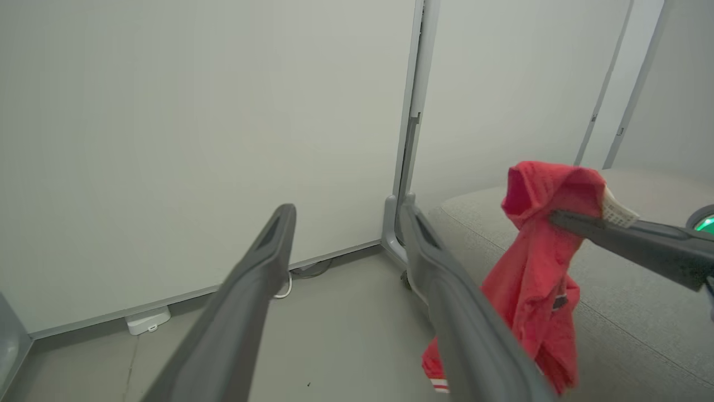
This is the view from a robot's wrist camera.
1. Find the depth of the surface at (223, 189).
624 mm
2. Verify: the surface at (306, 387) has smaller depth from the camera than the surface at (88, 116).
No
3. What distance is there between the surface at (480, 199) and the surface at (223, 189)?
588 mm
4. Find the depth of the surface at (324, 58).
621 mm
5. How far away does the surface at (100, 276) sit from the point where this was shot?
564 mm
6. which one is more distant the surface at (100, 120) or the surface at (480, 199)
The surface at (480, 199)
